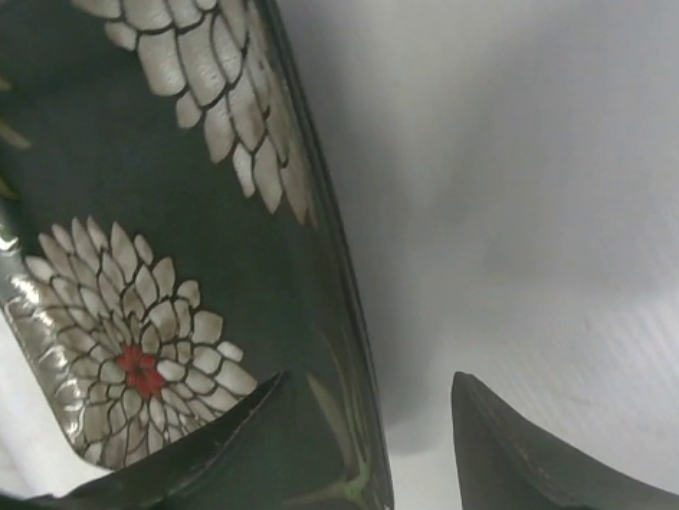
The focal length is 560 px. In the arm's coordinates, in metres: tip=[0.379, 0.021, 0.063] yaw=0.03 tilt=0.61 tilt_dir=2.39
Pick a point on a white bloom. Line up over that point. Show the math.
White bloom: at (197, 39)
Going straight down, the gripper lands at: (444, 309)
Offset right in the picture ≈ -0.076 m
Offset up in the picture ≈ 0.084 m
Picture right, in the arm's axes = (cos(yaw), sin(yaw)) = (cos(0.03), sin(0.03)) = (1.000, 0.030)
Picture up, in the arm's axes = (-sin(yaw), cos(yaw)) = (-0.030, 1.000)
Move = offset right * picture right + offset up * picture up = -0.076 * (1.000, 0.030) + 0.084 * (-0.030, 1.000) = (-0.079, 0.082) m
Target = tip + move = (0.379, 0.021) + (-0.079, 0.082) = (0.300, 0.103) m
Distance to move = sqrt((-0.079)^2 + 0.082^2) = 0.114 m
Lined up already (within 0.02 m)? 0.114 >= 0.02, so no
